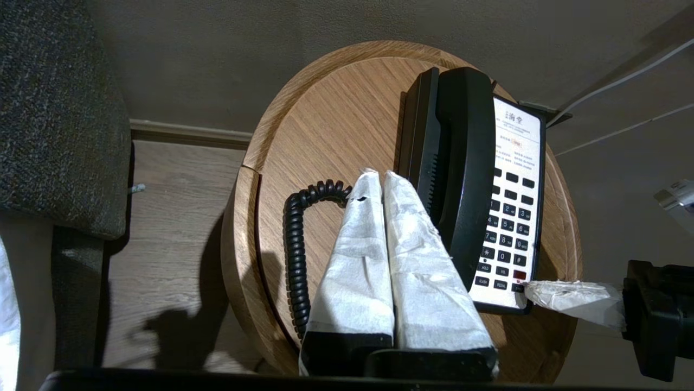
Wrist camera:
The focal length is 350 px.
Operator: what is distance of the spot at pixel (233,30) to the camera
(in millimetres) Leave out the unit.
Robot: 485
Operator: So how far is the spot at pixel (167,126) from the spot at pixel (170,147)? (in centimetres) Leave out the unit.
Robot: 5.2
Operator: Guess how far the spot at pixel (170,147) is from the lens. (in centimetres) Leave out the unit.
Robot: 77.2
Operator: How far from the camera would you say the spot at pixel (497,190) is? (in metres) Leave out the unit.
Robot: 0.329
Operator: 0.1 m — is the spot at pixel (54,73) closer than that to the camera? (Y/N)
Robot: N
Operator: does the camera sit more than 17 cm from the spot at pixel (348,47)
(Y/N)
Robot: Y
